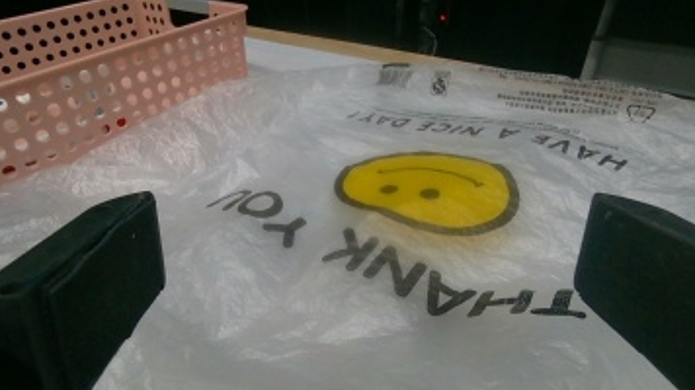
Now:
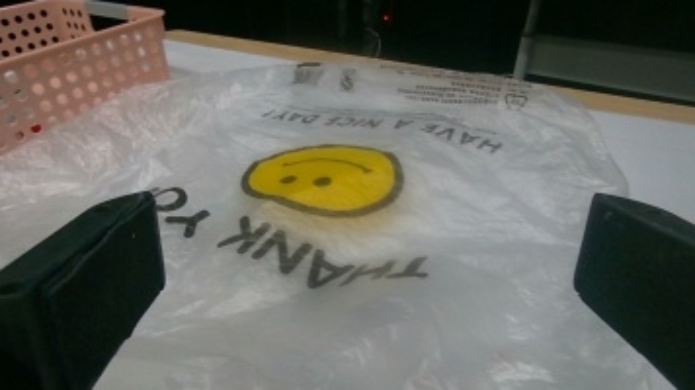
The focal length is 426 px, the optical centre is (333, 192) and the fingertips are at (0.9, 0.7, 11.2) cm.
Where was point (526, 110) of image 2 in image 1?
[652, 123]
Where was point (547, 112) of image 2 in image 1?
[680, 126]
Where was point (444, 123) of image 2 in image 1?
[556, 134]
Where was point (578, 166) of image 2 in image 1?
out of view
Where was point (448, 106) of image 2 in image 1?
[556, 115]
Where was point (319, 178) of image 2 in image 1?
[425, 189]
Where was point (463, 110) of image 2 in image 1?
[576, 120]
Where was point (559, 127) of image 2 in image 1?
out of view
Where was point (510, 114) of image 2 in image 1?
[634, 126]
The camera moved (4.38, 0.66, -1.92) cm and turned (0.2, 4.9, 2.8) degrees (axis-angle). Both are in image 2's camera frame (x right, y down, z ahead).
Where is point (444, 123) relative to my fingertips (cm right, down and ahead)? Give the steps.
Same point in image 1: (556, 134)
Lens distortion: small
With the camera's turn undone = (556, 134) rotated by (-0.2, -4.9, -2.8) degrees = (509, 128)
Parallax in x = 509 − 444 = 65 px
Pixels from centre = 509 − 333 = 176 px
Depth = (focal length × move right − pixels from centre × move ahead) ÷ parallax = (426 × 4.38 − 176 × (-1.92)) ÷ 65 = (1865.88 − (-337.92)) ÷ 65 = 2203.8 ÷ 65 = 33.9 cm
Right of the camera = (x − centre x) × depth ÷ focal length = (444 − 333) × 33.9 ÷ 426 = 8.8 cm
Down from the camera = (y − centre y) × depth ÷ focal length = (123 − 192) × 33.9 ÷ 426 = -5.5 cm
Offset = (right, down, depth) − fingertips = (8.8, -5.5, 33.9) − (0.9, 0.7, 11.2) = (7.9, -6.2, 22.7) cm
Between the fingers? no
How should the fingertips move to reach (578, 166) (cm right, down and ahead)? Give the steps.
Same point in image 1: out of view, so can't triangulate
Depth by eye ≈ 27.9 cm
Right of the camera ≈ 16.2 cm
Down from the camera ≈ -1.7 cm
Offset = (right, down, depth) − fingertips = (16.2, -1.7, 27.9) − (0.9, 0.7, 11.2) = (15.3, -2.4, 16.7) cm
Between the fingers? no
